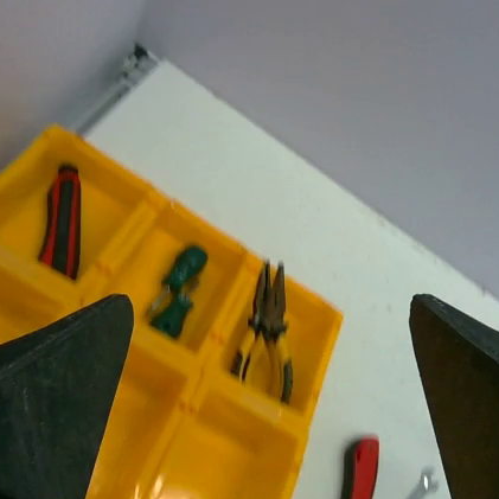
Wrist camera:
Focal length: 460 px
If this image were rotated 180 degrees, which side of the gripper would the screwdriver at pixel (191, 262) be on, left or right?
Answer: right
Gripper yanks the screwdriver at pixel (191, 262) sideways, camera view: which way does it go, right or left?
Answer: right
